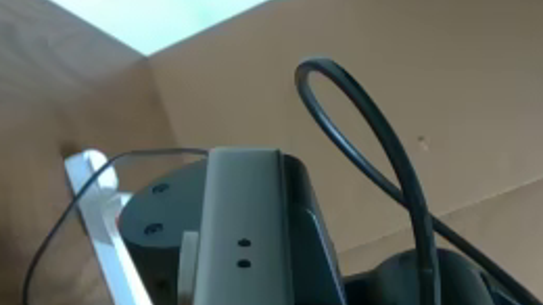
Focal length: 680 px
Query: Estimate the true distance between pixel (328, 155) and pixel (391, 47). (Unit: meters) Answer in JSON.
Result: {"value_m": 0.182}
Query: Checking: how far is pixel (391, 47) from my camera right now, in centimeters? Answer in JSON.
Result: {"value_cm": 101.1}
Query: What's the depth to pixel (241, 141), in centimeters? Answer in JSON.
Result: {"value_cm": 107.0}
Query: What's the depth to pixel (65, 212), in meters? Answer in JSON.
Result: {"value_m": 0.650}
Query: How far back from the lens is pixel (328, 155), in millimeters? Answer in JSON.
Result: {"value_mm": 1023}
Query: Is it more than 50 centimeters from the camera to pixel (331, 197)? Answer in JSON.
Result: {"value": true}
